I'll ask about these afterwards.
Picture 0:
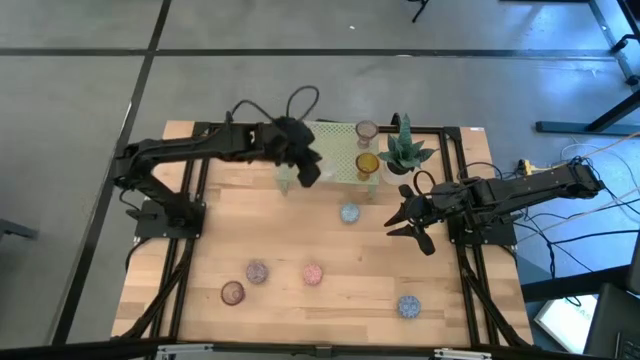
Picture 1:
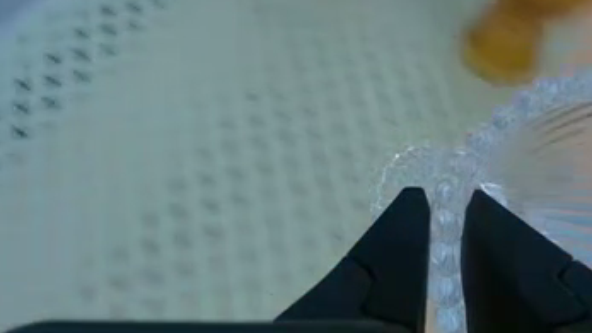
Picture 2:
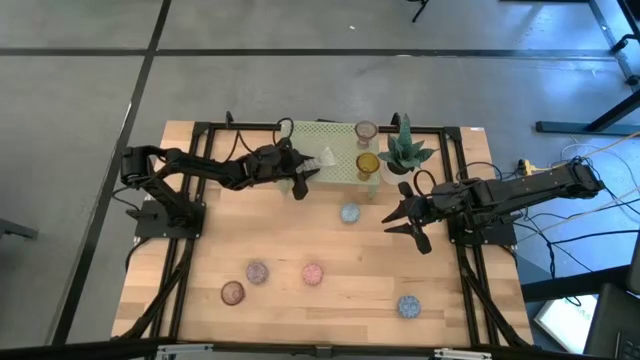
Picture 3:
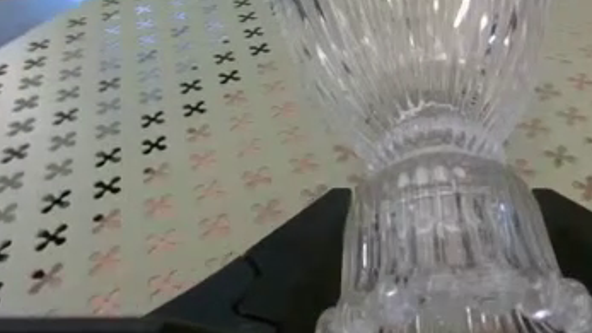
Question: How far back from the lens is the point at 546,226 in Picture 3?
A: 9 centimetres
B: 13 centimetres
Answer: A: 9 centimetres

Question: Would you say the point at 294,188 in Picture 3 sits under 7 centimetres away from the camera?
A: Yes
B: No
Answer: B: No

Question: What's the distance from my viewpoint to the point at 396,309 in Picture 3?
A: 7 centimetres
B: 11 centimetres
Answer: A: 7 centimetres

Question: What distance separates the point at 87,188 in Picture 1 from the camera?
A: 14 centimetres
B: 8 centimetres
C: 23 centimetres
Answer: C: 23 centimetres

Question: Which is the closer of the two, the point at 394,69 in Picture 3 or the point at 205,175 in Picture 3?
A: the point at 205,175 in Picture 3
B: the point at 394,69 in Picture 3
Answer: B: the point at 394,69 in Picture 3

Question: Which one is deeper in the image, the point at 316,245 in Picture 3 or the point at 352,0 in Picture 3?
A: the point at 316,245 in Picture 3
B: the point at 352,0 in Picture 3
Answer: B: the point at 352,0 in Picture 3

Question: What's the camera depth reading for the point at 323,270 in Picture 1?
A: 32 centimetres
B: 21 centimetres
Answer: B: 21 centimetres

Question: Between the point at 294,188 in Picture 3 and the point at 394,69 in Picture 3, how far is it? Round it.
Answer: 4 centimetres

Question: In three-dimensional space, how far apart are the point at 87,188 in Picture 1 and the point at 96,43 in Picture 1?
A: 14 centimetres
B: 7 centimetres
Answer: B: 7 centimetres

